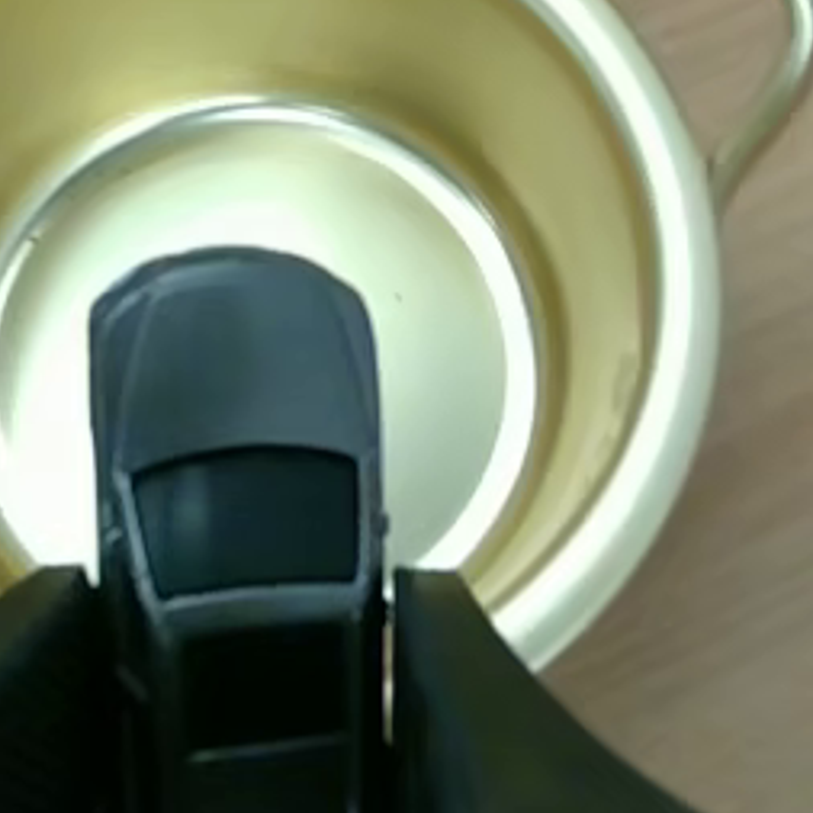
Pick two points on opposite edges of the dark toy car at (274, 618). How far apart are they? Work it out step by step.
Real size ≈ 2.4 cm
Opposite edges: (109, 626), (382, 614)
Size in the image = √((382 - 109)² + (626 - 614)²) = 273 px
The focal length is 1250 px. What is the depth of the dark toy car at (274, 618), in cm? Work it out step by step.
Distance = focal length × real size / size in the image = 1250 × 2.4 / 273 = 11.0 cm
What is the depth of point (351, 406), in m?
0.11
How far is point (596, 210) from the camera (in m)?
0.23
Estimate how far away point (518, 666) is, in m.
0.10
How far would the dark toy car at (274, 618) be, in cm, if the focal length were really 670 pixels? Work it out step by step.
Distance = focal length × real size / size in the image = 670 × 2.4 / 273 = 5.9 cm
